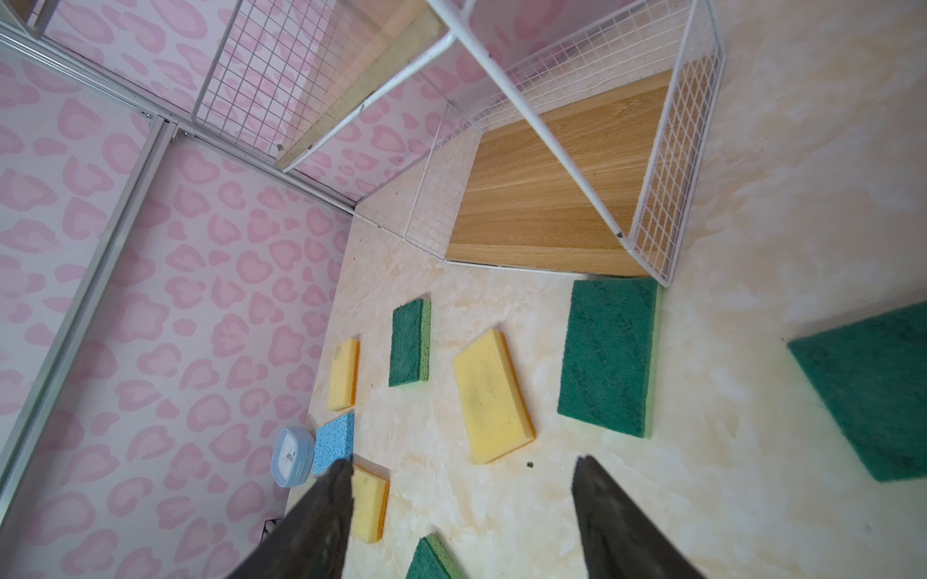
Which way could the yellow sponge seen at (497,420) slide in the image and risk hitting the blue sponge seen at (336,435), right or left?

Left

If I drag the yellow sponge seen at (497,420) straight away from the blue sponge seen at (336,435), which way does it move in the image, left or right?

Right

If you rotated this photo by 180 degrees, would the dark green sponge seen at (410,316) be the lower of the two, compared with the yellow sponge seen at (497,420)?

Yes

